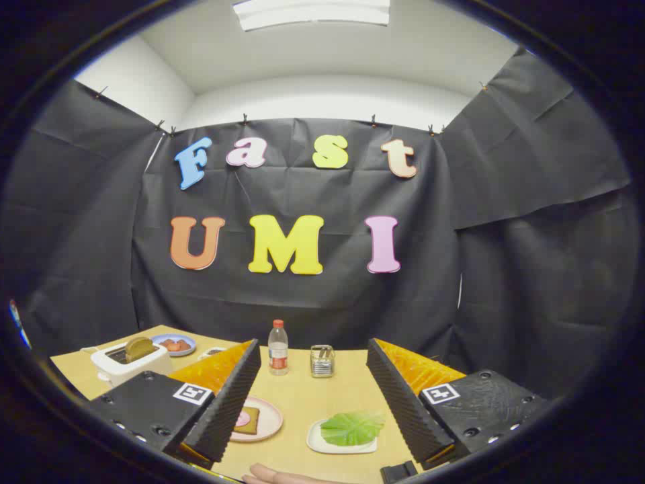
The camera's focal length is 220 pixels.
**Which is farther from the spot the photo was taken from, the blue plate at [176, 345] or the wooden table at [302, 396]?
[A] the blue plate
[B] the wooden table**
A

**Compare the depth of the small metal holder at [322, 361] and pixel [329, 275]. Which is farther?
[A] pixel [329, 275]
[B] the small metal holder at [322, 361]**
A

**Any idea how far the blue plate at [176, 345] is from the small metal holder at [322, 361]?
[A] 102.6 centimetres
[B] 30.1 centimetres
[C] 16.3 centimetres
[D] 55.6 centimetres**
D

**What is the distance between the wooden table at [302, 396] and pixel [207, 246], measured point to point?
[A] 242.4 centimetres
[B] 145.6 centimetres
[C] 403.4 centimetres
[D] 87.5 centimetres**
D

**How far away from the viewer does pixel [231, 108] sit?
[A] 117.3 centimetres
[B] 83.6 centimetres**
A

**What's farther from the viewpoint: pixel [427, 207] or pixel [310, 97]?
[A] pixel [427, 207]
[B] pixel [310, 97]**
B

